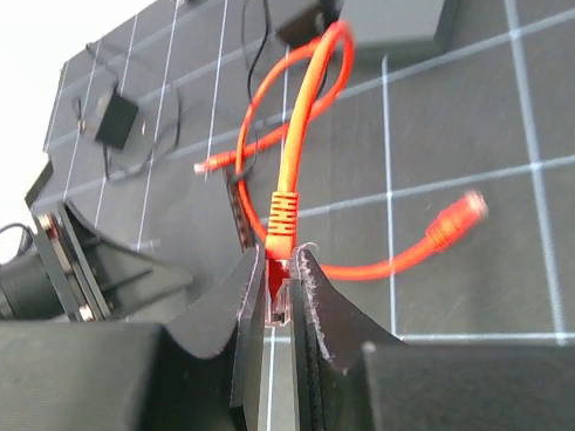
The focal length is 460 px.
### the camera and the spot at pixel [280, 296] more than 9.5 cm apart?
Yes.

### distance from camera to the spot at pixel [518, 224]? Report lengths in centimetres.
29.6

### nearer the camera? the spot at pixel [33, 177] or the spot at pixel [202, 141]
spot at pixel [33, 177]

